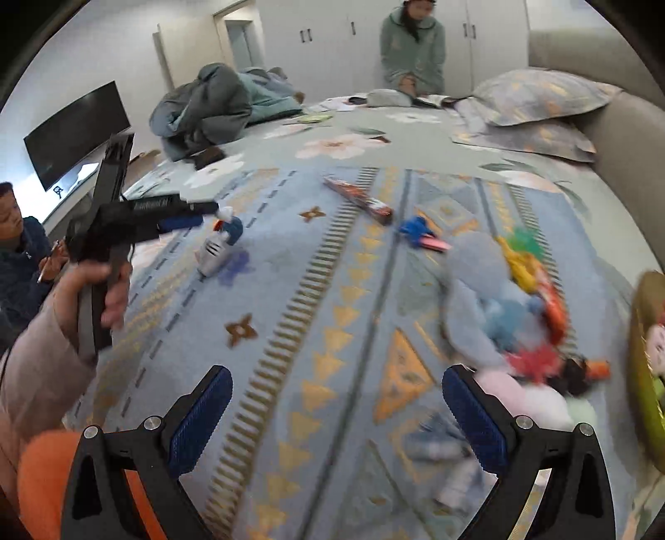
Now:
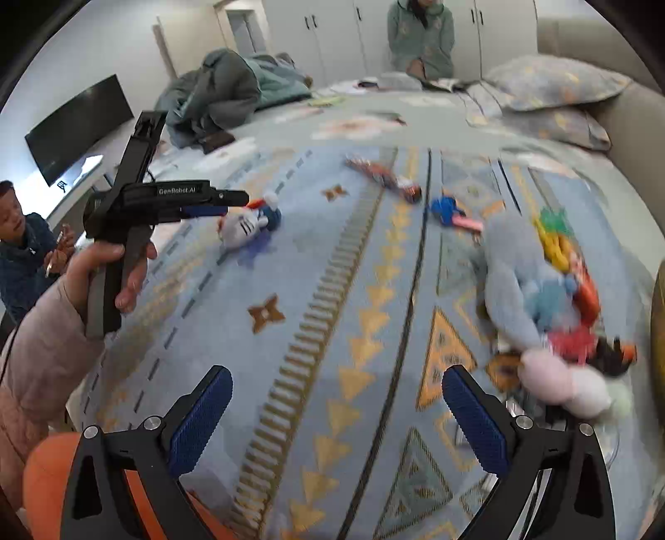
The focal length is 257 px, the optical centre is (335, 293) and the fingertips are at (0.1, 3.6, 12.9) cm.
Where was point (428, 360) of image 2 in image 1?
[385, 377]
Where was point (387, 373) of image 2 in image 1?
[346, 388]
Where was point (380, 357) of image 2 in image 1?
[340, 373]
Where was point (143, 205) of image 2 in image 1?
[121, 222]
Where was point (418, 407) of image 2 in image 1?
[374, 421]
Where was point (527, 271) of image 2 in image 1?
[489, 292]
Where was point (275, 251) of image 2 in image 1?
[252, 270]
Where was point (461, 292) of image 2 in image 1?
[423, 312]
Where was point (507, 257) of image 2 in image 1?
[469, 279]
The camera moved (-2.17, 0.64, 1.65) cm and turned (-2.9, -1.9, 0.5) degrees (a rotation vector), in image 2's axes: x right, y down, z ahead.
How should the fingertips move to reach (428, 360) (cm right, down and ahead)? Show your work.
Same point in image 1: (385, 377)
Lens distortion: too large to triangulate
Estimated depth ≈ 17.9 cm
Right of the camera ≈ 7.0 cm
Down from the camera ≈ 5.0 cm
From the fingertips = (right, down, depth) - fingertips = (7.0, 5.0, 17.9) - (0.1, 3.6, 12.9) = (6.9, 1.4, 5.0) cm
Would the fingertips close on that exact spot? no
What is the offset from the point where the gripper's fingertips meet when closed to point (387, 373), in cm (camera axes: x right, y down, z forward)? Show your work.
Same point in image 1: (346, 388)
Lens distortion: small
Corrected for the turn = (346, 388) rotated by (2.9, 1.9, -0.5) degrees = (355, 374)
Parallax in x = 355 - 387 = -32 px
Pixels from centre = 355 - 335 = 20 px
Depth = (focal length · move right - pixels from centre · move ahead) / parallax = (257 · (-2.17) - 20 · 1.65) / (-32) = (-557.69 - 33) / (-32) = -590.69 / (-32) = 18.5 cm
Right of the camera ≈ 3.9 cm
Down from the camera ≈ 6.0 cm
From the fingertips = (right, down, depth) - fingertips = (3.9, 6.0, 18.5) - (0.1, 3.6, 12.9) = (3.8, 2.4, 5.6) cm
Would the fingertips close on that exact spot? no
